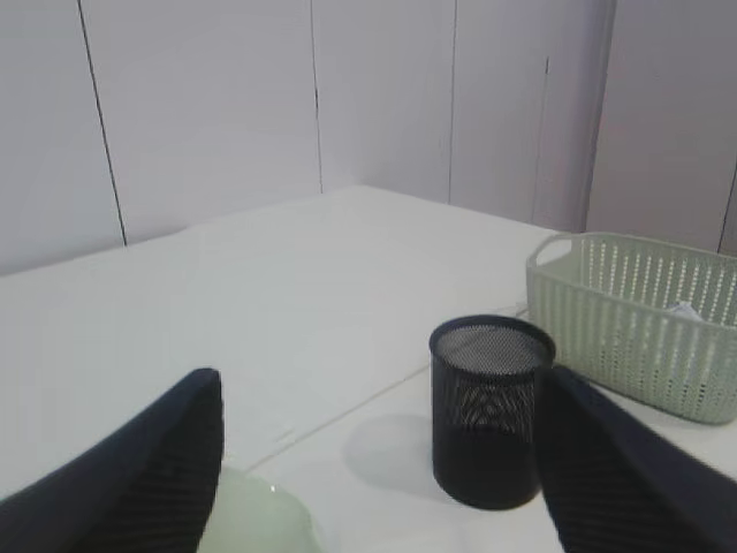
1. What two moves in the plane at right angles to the fingers would put the TCP in line with the pen holder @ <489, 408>? No need to be exact.
7 cm right, 14 cm down.
2. How far is the basket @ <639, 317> from me, looking through this camera? No need to be exact.
45 cm.
3. how much do we shift the wrist sideways to center the fingers on the basket
No need to be exact.
21 cm right.
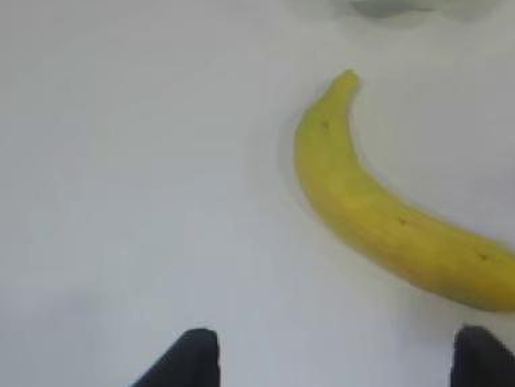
4. How far is the banana @ <411, 224> from me, looking through this camera? No need to be exact.
38 cm.
5. how much do we shift the wrist sideways to center the fingers on the banana @ <411, 224>
No need to be exact.
5 cm right.
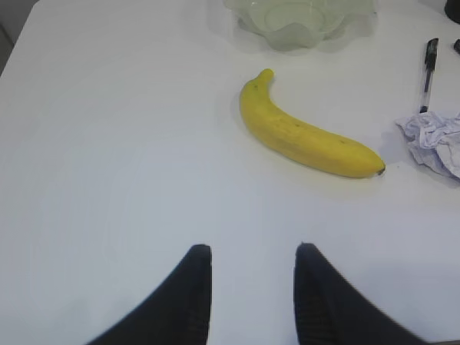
6. How far is the banana @ <306, 134> from me, looking through this camera? No need to be exact.
39 cm.
7. how much do we shift the wrist sideways to center the fingers on the banana @ <306, 134>
No need to be exact.
6 cm right.
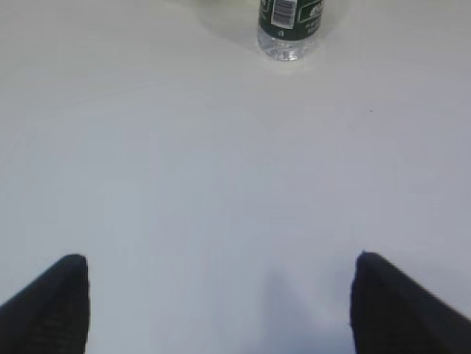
8. How far is the bottle @ <293, 10> from me, looking through this camera? No need to be exact.
43 cm.
9. how much do we shift the wrist sideways to center the fingers on the bottle @ <293, 10>
No need to be exact.
7 cm right.
